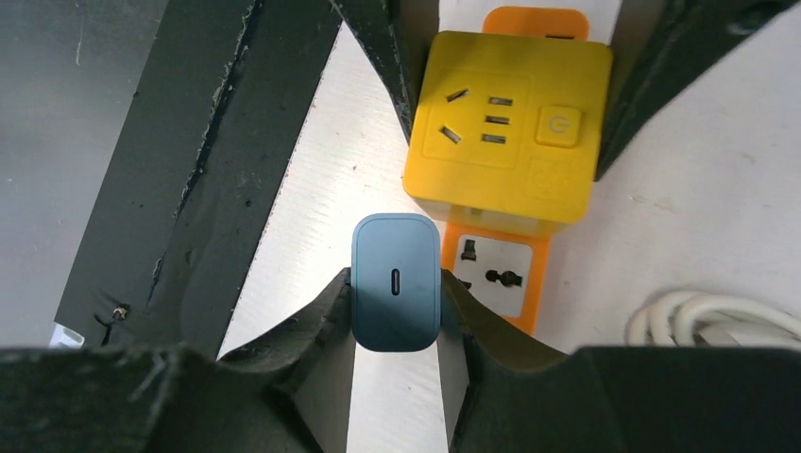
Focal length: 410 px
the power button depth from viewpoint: 12.5 centimetres
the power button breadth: 1.2 centimetres
